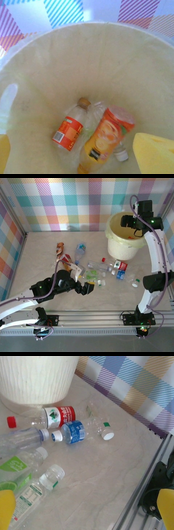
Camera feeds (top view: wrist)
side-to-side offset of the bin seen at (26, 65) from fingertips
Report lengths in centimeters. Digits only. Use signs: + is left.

7

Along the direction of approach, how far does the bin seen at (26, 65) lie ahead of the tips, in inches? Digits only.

6

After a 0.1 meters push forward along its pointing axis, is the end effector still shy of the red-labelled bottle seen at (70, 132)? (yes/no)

yes

